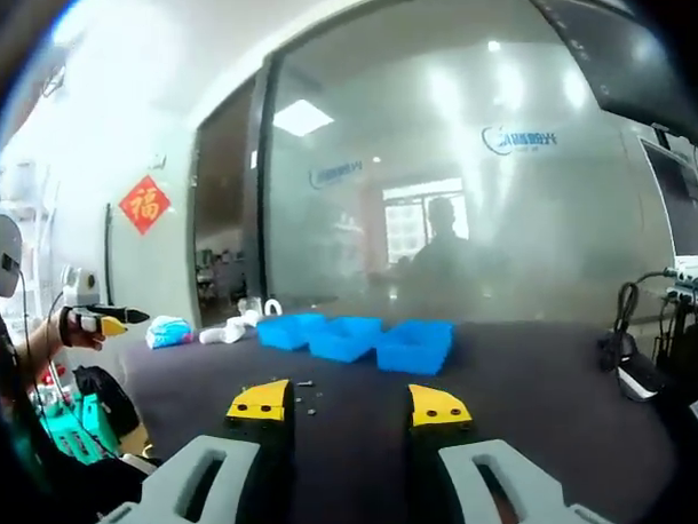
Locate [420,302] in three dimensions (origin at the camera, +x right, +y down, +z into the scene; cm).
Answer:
(22.1, 12.5, 72.0)

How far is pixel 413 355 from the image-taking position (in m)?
0.361

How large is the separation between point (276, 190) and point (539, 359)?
1.101 meters

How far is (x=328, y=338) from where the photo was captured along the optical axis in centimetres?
45.8

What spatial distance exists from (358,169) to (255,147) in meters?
0.611

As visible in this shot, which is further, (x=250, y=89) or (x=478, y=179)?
(x=250, y=89)

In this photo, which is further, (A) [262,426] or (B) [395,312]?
(B) [395,312]

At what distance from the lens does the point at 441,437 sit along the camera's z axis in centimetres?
5.9

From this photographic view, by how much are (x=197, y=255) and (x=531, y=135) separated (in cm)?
206.5

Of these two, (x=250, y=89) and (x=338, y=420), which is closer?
(x=338, y=420)

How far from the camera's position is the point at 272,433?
0.211 ft

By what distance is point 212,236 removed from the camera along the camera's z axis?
1482mm

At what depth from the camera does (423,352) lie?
0.351 m

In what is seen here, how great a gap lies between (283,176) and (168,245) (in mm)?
1156

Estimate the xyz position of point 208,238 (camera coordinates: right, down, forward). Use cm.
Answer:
(-99.1, -17.4, 150.9)

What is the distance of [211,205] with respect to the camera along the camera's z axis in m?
1.471

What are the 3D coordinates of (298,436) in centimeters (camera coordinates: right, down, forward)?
(-6.0, 19.9, 22.1)

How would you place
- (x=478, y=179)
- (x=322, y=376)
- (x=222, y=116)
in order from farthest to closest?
(x=222, y=116), (x=478, y=179), (x=322, y=376)

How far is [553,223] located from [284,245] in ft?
3.257

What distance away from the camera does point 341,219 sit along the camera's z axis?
2.804 ft

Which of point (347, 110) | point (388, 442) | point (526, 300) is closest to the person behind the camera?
point (388, 442)

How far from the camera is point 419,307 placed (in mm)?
723

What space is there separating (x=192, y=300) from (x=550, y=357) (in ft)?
6.596
